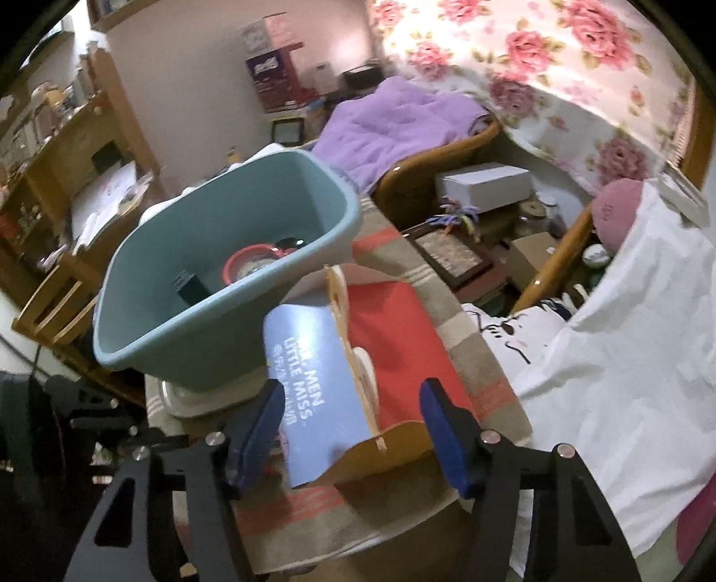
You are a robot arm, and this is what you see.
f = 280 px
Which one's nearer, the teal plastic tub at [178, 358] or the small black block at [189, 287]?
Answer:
teal plastic tub
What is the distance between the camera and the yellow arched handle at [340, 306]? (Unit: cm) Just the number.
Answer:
16.7
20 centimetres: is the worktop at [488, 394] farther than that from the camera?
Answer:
yes
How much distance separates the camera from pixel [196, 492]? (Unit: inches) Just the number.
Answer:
2.1
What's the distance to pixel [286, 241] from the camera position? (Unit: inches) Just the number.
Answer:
15.8
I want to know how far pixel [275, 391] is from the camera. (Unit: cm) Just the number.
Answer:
10.3
